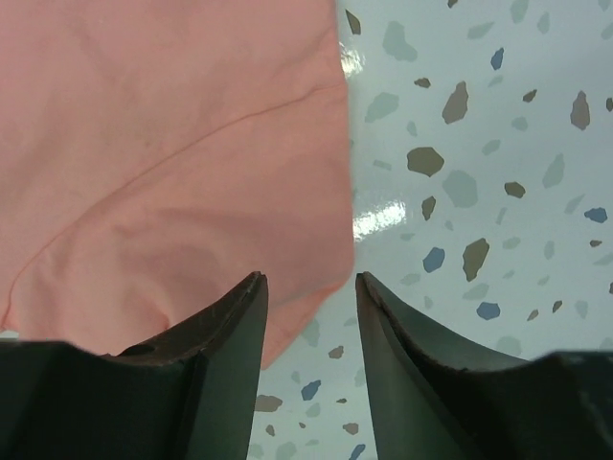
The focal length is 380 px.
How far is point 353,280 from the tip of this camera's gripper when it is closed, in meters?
0.074

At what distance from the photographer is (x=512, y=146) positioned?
0.694 feet

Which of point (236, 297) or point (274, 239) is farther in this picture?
point (274, 239)

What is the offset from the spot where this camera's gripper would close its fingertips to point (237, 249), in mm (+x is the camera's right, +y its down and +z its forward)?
(-41, -10, 58)

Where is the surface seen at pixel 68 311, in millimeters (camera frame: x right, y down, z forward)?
(-135, 42, 205)

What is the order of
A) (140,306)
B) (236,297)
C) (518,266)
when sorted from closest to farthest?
(236,297) < (140,306) < (518,266)

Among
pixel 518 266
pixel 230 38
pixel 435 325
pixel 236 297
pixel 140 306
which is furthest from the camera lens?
pixel 518 266

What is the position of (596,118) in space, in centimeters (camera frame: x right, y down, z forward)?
(16.2, -6.7, 21.3)

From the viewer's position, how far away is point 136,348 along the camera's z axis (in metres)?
0.075

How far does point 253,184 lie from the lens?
0.658 feet

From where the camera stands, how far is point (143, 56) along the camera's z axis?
0.594 ft

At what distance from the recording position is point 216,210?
0.661 feet

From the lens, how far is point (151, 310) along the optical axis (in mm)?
210

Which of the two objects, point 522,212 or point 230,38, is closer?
point 230,38

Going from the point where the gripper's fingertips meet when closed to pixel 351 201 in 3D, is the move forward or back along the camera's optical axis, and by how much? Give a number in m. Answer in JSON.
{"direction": "forward", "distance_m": 0.059}

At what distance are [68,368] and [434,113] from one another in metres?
0.205

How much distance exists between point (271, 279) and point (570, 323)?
19.5 cm

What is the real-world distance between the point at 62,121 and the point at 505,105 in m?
0.231

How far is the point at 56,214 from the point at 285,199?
119 millimetres

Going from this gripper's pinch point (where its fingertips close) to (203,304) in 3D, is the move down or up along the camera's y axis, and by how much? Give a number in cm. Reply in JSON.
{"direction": "down", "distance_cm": 2.1}

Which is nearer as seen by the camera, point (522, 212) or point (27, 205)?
point (27, 205)

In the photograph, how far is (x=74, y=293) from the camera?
20.3 centimetres

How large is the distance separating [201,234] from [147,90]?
77 mm

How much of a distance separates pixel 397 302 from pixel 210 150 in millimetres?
132

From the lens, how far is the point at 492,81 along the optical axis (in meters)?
0.202

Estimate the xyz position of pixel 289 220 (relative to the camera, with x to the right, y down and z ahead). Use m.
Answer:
(-0.013, -0.008, 0.207)

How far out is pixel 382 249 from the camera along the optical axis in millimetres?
217
